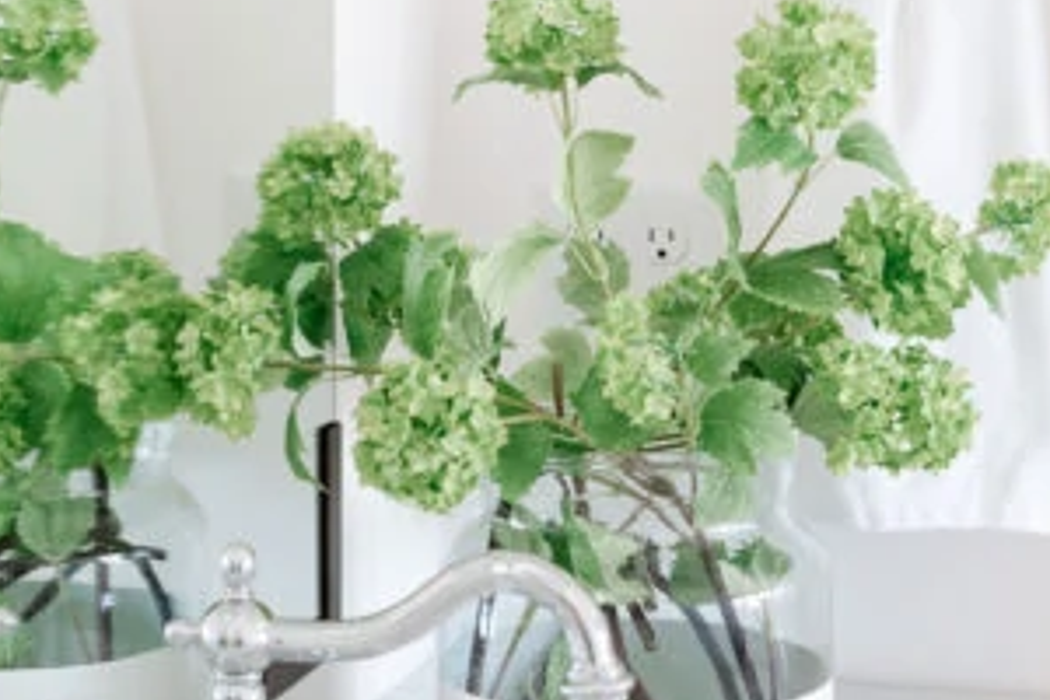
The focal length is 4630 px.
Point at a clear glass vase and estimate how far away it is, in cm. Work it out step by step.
Location: (677, 603)
Edges: (449, 656), (827, 572)
Size in the image = √((827 - 449)² + (656 - 572)²) = 387 px
Actual size ≈ 19.1 cm
Distance = focal length × actual size / size in the image = 4630 × 19.1 / 387 = 228.5 cm
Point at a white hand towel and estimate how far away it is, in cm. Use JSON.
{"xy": [953, 152], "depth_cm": 252.1}
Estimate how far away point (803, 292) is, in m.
2.242
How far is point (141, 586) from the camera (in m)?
2.107
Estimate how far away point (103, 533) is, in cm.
206.7
